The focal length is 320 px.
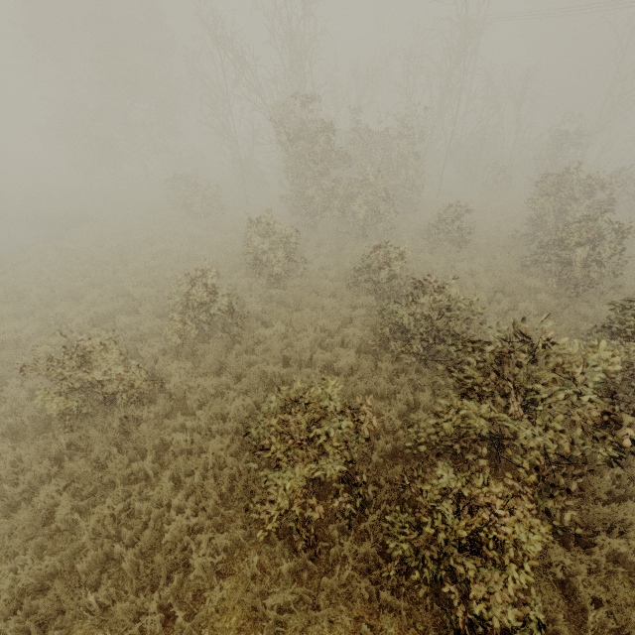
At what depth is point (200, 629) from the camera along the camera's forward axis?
4.27 meters

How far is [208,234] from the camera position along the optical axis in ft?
55.9

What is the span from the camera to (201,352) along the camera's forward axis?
885 centimetres

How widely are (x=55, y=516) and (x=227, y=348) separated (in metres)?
5.04

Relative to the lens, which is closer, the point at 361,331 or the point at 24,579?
the point at 24,579

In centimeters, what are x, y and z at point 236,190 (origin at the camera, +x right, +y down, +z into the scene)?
(-633, -998, 2484)

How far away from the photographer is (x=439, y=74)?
64.4 ft

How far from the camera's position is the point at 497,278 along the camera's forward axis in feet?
40.3

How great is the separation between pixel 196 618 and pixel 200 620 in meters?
0.22

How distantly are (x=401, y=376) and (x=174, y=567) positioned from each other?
573cm

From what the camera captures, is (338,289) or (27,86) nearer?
(338,289)

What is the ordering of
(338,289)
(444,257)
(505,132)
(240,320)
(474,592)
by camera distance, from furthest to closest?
(505,132), (444,257), (338,289), (240,320), (474,592)

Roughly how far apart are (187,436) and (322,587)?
12.5 feet

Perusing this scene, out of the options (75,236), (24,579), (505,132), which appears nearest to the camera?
(24,579)

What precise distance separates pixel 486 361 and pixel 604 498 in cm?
301

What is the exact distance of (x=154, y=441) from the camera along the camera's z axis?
647 centimetres

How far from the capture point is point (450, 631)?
12.4 feet

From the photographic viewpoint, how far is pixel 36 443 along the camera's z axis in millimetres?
6281

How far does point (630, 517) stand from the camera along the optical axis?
4980mm

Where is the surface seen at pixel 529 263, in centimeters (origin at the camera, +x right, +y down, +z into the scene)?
(823, -210, 1234)

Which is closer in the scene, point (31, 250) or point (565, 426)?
point (565, 426)
